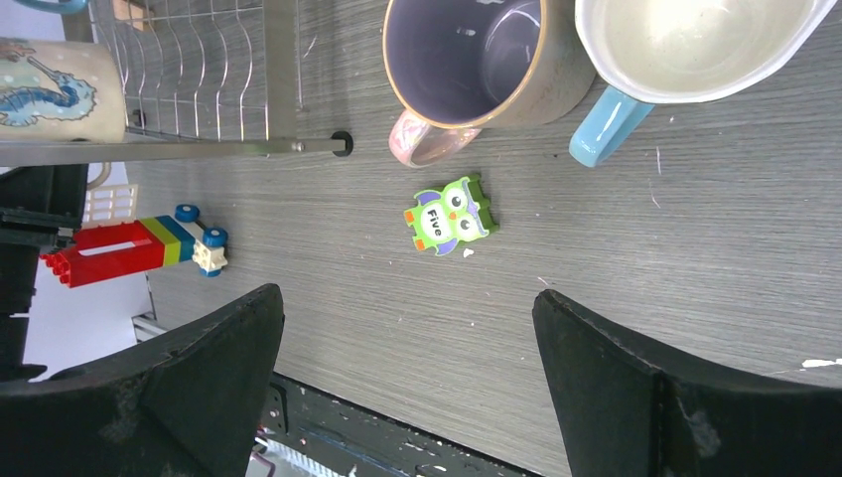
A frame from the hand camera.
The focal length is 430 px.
How far back from the lens is the blue mug near (618, 113), in m? -> I'd estimate 0.18 meters.
State whether the purple-lined mug near (490, 69) appears left or right of the gripper. -> Looks like right.
Measure the sideways offset of the blue mug near (618, 113) from the jaws. (Unit: m) -> From here, 0.09 meters right.
Please estimate how far the purple-lined mug near (490, 69) lies ahead of the gripper tips along its pointing axis. (Unit: m) -> The purple-lined mug near (490, 69) is 0.21 meters ahead.
